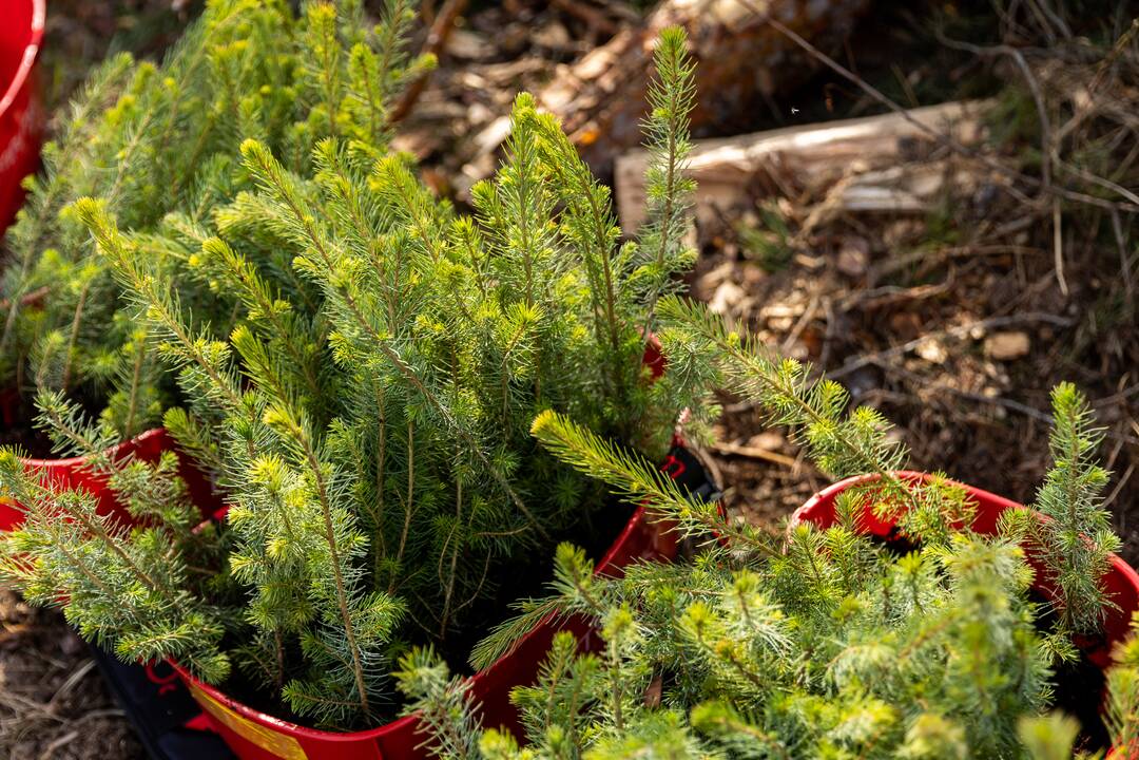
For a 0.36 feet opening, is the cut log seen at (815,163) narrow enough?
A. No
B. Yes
B
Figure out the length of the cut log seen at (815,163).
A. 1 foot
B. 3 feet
A
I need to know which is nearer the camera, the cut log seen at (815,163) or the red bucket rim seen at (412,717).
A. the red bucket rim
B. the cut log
A
